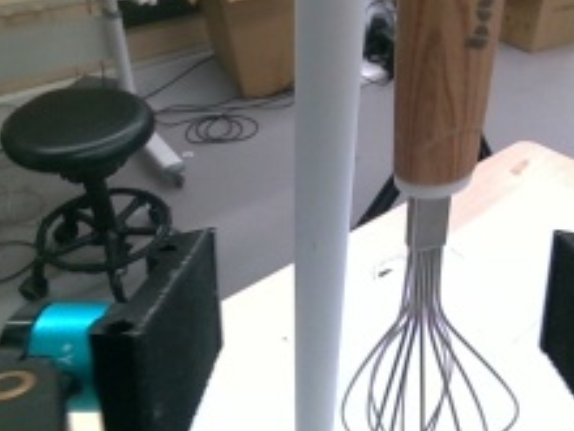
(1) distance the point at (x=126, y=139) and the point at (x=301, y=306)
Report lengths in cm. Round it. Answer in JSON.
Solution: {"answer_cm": 106}
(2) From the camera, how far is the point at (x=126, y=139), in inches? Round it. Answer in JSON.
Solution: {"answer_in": 47}
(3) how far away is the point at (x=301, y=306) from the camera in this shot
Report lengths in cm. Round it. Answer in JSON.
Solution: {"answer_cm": 21}
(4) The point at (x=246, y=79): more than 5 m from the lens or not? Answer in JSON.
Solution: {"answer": false}
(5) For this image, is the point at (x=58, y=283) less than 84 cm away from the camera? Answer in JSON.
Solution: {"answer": false}
